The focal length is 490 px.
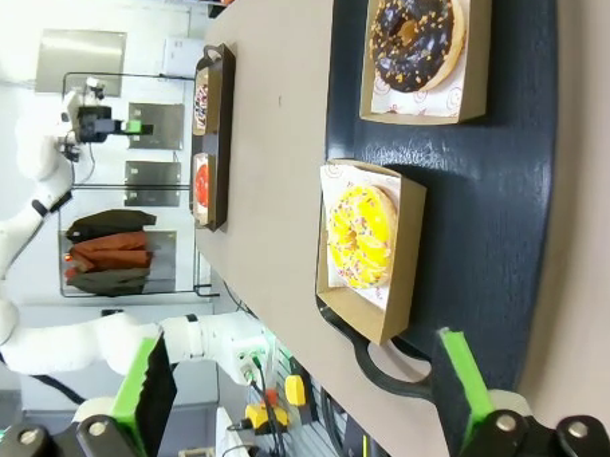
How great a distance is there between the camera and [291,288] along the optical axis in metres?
0.675

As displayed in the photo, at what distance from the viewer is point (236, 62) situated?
91.4cm

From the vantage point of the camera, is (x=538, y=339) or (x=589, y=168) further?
(x=538, y=339)

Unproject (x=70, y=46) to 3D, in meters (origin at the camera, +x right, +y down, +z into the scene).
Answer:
(-2.208, -1.707, 3.984)

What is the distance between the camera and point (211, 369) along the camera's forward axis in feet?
14.865

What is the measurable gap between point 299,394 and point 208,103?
2.044 feet

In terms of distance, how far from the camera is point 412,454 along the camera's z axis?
0.419 m

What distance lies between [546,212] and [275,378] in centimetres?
89.3

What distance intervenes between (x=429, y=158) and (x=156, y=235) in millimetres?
4193

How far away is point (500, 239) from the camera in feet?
1.048

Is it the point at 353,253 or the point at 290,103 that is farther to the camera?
the point at 290,103

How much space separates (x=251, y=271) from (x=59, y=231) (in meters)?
3.843

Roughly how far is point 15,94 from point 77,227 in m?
1.449

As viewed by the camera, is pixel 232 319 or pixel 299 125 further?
pixel 232 319

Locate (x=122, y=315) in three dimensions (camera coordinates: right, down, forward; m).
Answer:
(-0.434, 0.211, 1.093)

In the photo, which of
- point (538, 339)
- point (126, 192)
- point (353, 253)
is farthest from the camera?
point (126, 192)

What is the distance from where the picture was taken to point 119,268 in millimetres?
3977

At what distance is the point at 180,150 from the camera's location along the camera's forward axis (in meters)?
4.359

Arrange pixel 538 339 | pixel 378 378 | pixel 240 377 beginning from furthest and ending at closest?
pixel 240 377, pixel 378 378, pixel 538 339

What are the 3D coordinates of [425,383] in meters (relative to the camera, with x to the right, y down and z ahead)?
(0.098, 0.126, 0.373)

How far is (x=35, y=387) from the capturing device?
412.7cm

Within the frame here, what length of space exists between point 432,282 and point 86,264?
4015 millimetres

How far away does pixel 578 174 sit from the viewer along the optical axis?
0.260 meters
